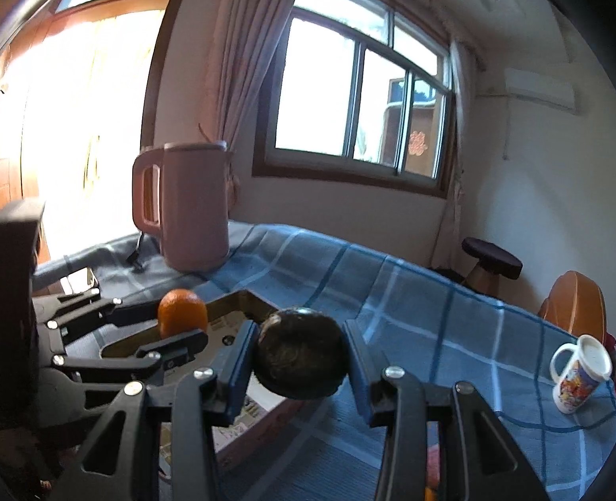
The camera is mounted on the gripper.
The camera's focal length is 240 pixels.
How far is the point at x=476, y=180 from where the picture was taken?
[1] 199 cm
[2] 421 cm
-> [1] 199 cm
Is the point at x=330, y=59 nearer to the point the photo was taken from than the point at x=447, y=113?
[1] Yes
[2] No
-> [1] Yes
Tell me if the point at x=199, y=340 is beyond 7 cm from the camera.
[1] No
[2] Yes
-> [2] Yes
